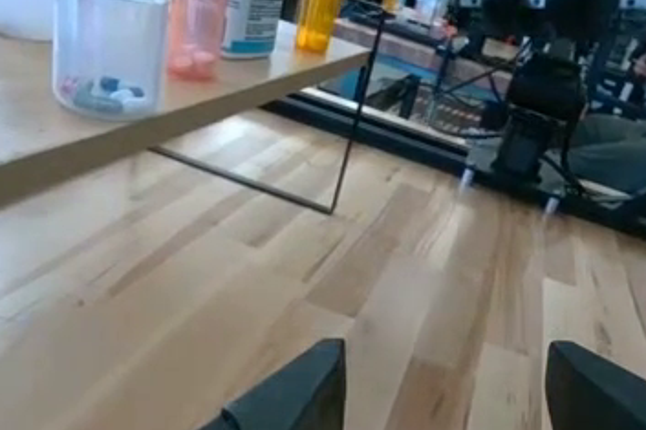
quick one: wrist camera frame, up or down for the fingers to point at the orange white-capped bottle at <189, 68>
Up
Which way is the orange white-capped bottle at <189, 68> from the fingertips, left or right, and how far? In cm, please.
Left 11 cm
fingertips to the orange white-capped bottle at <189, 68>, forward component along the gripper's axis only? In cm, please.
18 cm
